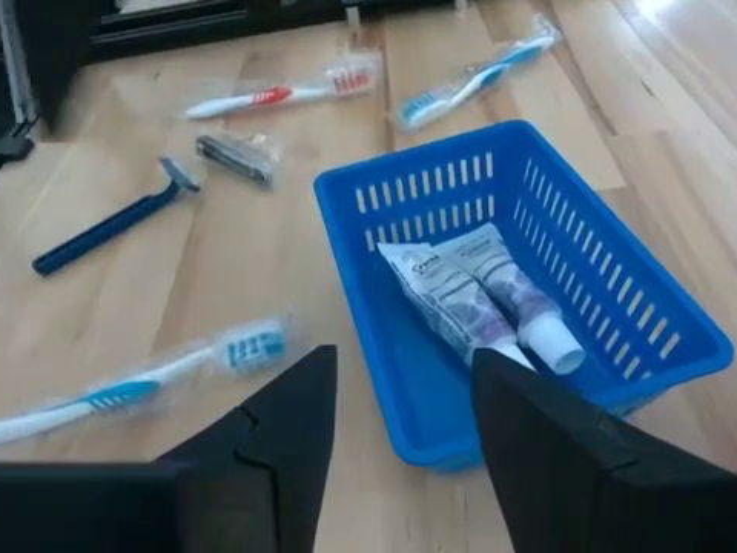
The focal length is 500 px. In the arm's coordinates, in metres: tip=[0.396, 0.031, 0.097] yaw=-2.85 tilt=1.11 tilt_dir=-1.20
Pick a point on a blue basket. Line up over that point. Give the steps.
Blue basket: pixel (648, 314)
Going straight down, the gripper lands at: (430, 460)
Error right in the picture ≈ 0.086 m
Error up in the picture ≈ 0.057 m
Picture right, in the arm's axes = (cos(yaw), sin(yaw)) = (cos(-2.85), sin(-2.85)) = (-0.958, -0.287)
Picture up, in the arm's axes = (-sin(yaw), cos(yaw)) = (0.287, -0.958)
Move = error right × picture right + error up × picture up = 0.086 × (-0.958, -0.287) + 0.057 × (0.287, -0.958) = (-0.066, -0.079) m
Goal = tip + move = (0.396, 0.031) + (-0.066, -0.079) = (0.330, -0.048) m
Length of the move = √((-0.066)² + (-0.079)²) = 0.103 m
Lined up before moving (within 0.02 m)? 0.103 ≥ 0.02, so no
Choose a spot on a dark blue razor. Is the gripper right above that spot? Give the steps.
Dark blue razor: pixel (115, 229)
Going straight down, the gripper lands at: (430, 460)
Error right in the picture ≈ -0.196 m
Error up in the picture ≈ 0.188 m
Picture right, in the arm's axes = (cos(yaw), sin(yaw)) = (cos(-2.85), sin(-2.85)) = (-0.958, -0.287)
Picture up, in the arm's axes = (-sin(yaw), cos(yaw)) = (0.287, -0.958)
Move = error right × picture right + error up × picture up = -0.196 × (-0.958, -0.287) + 0.188 × (0.287, -0.958) = (0.242, -0.124) m
Goal = tip + move = (0.396, 0.031) + (0.242, -0.124) = (0.638, -0.093) m
Length of the move = √(0.242² + (-0.124)²) = 0.272 m
Lined up (within 0.02 m)? 0.272 ≥ 0.02, so no
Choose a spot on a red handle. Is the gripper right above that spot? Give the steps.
Red handle: pixel (283, 92)
Going straight down, the gripper lands at: (430, 460)
Error right in the picture ≈ -0.095 m
Error up in the picture ≈ 0.328 m
Picture right, in the arm's axes = (cos(yaw), sin(yaw)) = (cos(-2.85), sin(-2.85)) = (-0.958, -0.287)
Picture up, in the arm's axes = (-sin(yaw), cos(yaw)) = (0.287, -0.958)
Move = error right × picture right + error up × picture up = -0.095 × (-0.958, -0.287) + 0.328 × (0.287, -0.958) = (0.185, -0.287) m
Goal = tip + move = (0.396, 0.031) + (0.185, -0.287) = (0.581, -0.256) m
Length of the move = √(0.185² + (-0.287)²) = 0.341 m
Lined up (within 0.02 m)? 0.341 ≥ 0.02, so no
